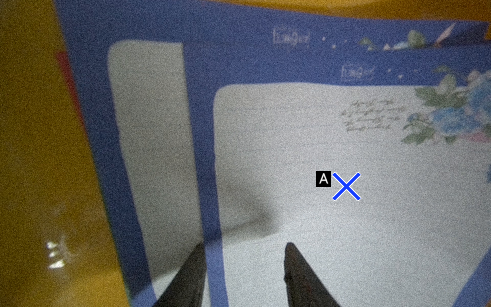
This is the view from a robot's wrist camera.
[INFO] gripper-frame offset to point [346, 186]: right: 60mm, up: 25mm, forward: 20mm
